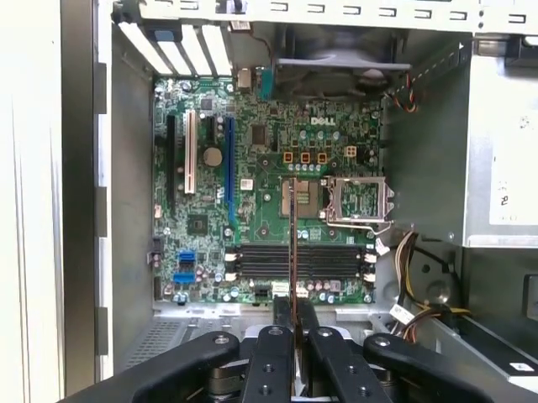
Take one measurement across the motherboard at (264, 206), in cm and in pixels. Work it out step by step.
Physical span ≈ 22.2 cm
Edge pixels: (263, 303), (267, 100)
Span in pixels = √((267 − 263)² + (303 − 100)²) = 203 px
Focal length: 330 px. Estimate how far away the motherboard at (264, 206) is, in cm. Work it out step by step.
Distance = focal length × physical span ÷ span in pixels = 330 × 22.2 ÷ 203 = 36.1 cm
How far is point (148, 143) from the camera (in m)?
0.346
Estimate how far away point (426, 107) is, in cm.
27.9
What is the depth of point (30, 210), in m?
0.366
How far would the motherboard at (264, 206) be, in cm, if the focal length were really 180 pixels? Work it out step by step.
Distance = focal length × physical span ÷ span in pixels = 180 × 22.2 ÷ 203 = 19.7 cm
